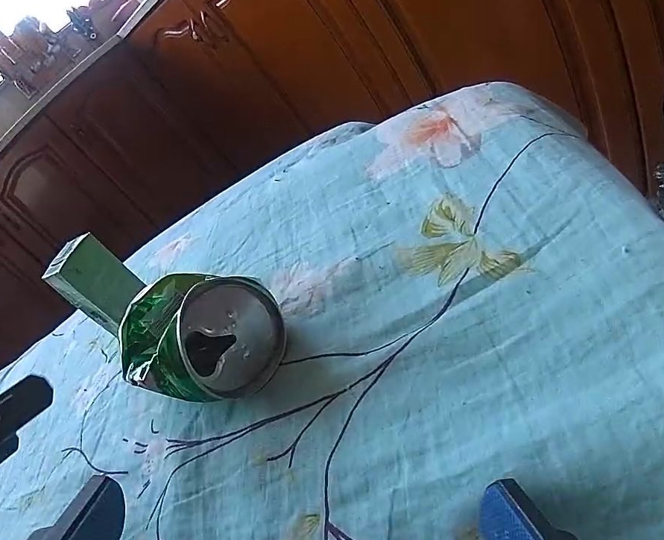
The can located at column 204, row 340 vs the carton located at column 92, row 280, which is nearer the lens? the can
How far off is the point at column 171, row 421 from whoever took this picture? roughly 0.215 metres
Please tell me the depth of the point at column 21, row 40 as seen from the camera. roughly 1.370 metres
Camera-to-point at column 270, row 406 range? roughly 0.190 metres
